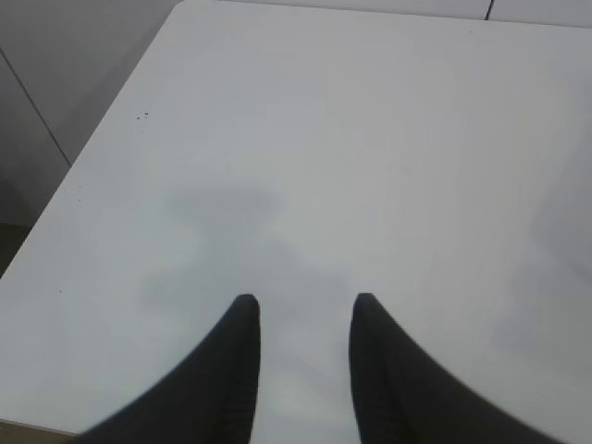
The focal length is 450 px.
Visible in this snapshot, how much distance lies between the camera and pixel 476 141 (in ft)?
1.386

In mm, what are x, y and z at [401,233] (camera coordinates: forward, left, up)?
(355, -83, -21)

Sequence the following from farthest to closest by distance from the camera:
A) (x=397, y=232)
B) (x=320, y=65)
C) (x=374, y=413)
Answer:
(x=320, y=65), (x=397, y=232), (x=374, y=413)

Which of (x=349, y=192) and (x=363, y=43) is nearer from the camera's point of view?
(x=349, y=192)

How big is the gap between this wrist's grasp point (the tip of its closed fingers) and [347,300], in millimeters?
204

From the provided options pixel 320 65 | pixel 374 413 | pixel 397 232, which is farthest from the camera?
pixel 320 65

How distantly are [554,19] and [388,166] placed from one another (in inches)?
13.19

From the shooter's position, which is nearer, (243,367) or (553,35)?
(243,367)

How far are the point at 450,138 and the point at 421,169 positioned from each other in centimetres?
5.3

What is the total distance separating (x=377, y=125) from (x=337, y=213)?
11.7cm

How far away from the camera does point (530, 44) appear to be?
526 millimetres

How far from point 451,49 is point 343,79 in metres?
0.138

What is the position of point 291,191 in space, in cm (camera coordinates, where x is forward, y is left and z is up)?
(38.1, 0.4, 1.3)

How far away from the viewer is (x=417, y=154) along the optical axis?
410mm

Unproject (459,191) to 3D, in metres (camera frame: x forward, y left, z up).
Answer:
(0.385, -0.137, 0.013)

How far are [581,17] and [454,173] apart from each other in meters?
0.322

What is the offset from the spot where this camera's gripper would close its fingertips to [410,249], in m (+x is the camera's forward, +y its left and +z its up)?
(0.226, -0.084, 0.003)

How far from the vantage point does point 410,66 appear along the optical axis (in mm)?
498

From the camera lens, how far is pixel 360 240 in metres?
0.351

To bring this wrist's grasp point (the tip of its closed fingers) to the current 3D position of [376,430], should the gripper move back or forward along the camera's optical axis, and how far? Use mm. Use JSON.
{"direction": "back", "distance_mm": 32}

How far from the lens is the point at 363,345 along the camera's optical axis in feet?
0.323

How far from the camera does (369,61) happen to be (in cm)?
50.2

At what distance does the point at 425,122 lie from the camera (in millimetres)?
439

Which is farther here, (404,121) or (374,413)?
(404,121)

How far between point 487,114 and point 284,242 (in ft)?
0.819

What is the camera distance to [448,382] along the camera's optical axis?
0.258ft
